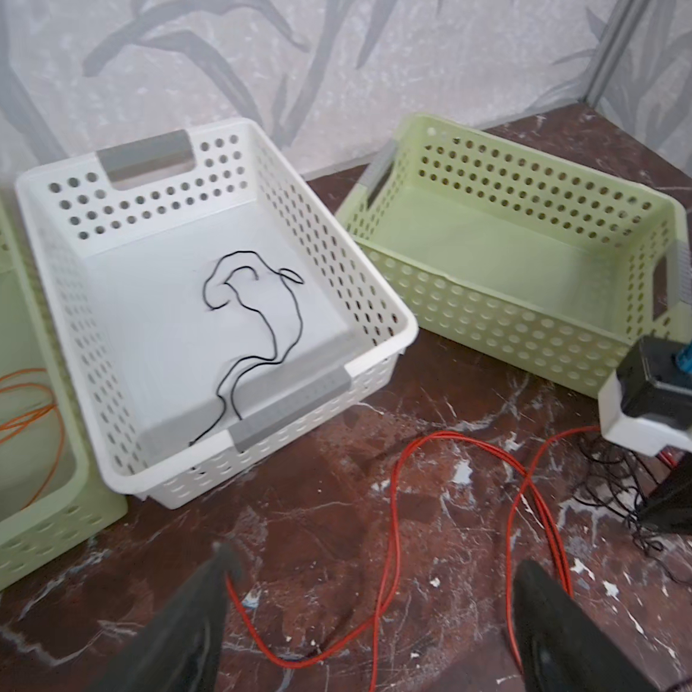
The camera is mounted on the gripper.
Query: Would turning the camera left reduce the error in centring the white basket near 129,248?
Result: yes
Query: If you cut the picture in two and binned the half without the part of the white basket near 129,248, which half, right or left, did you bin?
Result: right
